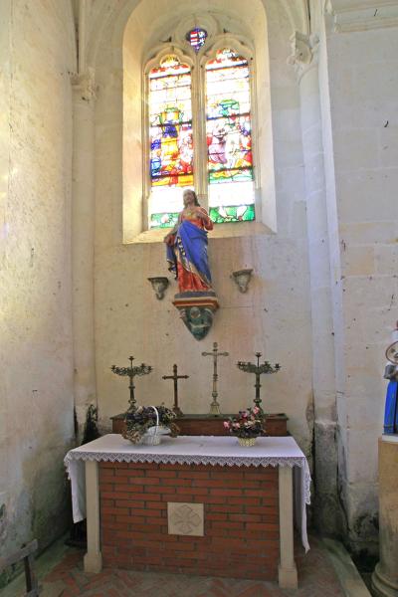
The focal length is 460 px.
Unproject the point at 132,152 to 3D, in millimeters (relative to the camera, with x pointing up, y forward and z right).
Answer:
(1959, 6219, -889)

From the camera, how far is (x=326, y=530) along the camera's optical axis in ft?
15.3

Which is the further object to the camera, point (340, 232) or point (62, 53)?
point (62, 53)

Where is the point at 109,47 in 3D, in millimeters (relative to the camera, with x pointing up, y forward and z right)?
(3374, 6215, -1196)

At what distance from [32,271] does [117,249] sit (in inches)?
53.5

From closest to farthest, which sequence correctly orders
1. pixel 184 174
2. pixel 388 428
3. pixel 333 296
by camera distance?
1. pixel 388 428
2. pixel 333 296
3. pixel 184 174

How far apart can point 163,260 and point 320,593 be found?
12.2 ft

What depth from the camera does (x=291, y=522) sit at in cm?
376

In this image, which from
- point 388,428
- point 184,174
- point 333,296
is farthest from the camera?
point 184,174

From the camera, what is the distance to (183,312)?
524cm

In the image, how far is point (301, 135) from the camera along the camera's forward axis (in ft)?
18.1

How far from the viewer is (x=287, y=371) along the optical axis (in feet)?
17.1

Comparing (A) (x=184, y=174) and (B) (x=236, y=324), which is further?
(A) (x=184, y=174)

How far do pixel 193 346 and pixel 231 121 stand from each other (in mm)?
3201

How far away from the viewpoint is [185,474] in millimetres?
4012

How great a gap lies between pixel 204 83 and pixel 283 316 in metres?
3.63

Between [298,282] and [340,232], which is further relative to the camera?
[298,282]

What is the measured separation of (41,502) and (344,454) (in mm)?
2972

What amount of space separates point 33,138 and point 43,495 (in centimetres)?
358

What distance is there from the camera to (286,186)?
551cm

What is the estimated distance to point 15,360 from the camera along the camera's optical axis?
4.21 meters

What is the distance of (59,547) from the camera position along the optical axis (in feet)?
14.9

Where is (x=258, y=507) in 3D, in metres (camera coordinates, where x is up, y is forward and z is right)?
(-1.75, 3.87, 0.49)
